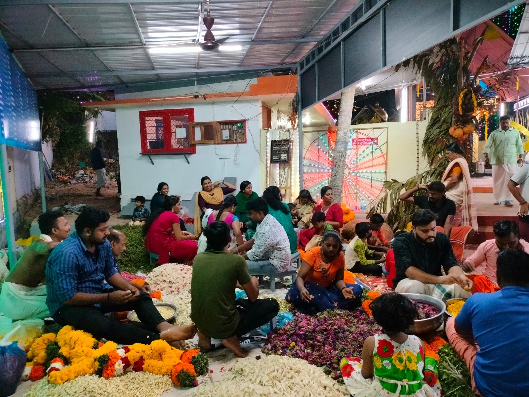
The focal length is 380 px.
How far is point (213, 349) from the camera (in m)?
3.732
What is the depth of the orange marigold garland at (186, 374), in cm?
310.2
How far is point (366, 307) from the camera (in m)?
4.203
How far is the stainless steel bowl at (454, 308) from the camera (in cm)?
365.7
